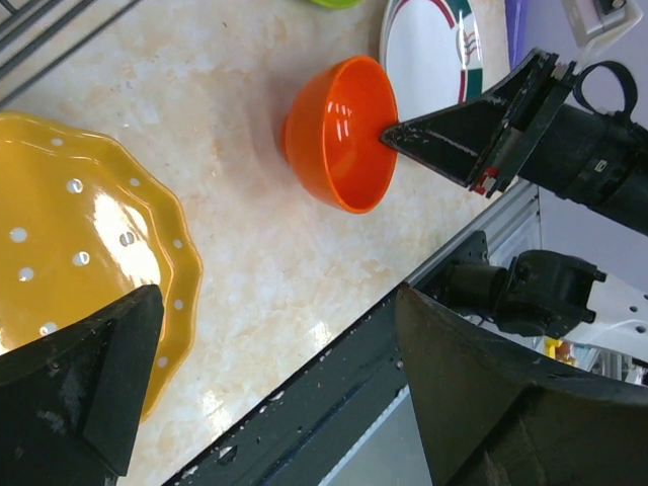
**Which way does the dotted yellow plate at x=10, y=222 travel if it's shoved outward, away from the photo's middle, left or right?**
Left.

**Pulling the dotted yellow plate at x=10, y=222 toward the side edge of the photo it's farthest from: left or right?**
Right.

